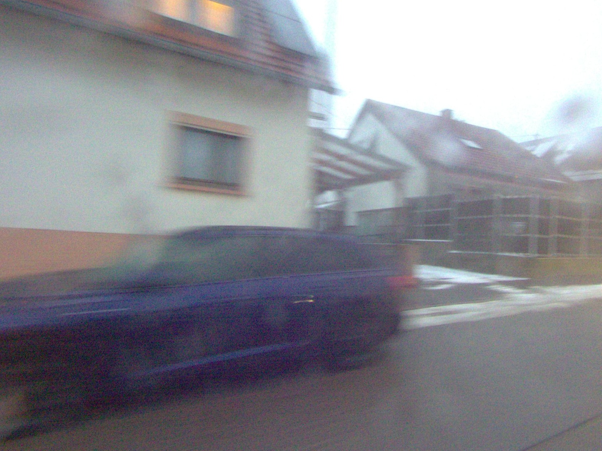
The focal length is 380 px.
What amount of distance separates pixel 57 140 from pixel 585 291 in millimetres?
11535

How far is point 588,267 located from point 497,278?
5.20 m

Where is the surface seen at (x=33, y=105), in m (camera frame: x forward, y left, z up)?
(6.33, 4.36, 1.88)

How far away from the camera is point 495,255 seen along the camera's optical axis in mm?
11612

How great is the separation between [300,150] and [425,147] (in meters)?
10.2

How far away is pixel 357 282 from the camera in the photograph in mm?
3986

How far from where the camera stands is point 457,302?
736 centimetres

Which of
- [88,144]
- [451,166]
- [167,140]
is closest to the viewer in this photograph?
[88,144]

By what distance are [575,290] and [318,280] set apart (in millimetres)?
8349

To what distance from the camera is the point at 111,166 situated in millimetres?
6819

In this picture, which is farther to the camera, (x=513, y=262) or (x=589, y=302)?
(x=513, y=262)

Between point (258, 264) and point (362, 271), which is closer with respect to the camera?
point (258, 264)

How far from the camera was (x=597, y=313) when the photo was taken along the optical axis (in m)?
6.57

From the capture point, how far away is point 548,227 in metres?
11.7

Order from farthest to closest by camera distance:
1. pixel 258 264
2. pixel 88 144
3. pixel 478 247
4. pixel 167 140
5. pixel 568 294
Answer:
pixel 478 247, pixel 568 294, pixel 167 140, pixel 88 144, pixel 258 264

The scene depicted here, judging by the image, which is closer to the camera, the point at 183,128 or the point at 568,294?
the point at 183,128

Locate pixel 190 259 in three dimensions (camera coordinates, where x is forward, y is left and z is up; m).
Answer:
(3.08, 0.90, -0.26)

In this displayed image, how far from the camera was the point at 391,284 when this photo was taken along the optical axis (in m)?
4.13

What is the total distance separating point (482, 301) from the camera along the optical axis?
7.41 metres

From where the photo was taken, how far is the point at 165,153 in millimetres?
7200

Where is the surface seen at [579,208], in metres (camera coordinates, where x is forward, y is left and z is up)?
(12.52, -9.53, 0.55)

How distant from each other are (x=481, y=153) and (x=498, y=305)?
1412 centimetres

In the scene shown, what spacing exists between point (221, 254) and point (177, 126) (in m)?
5.12
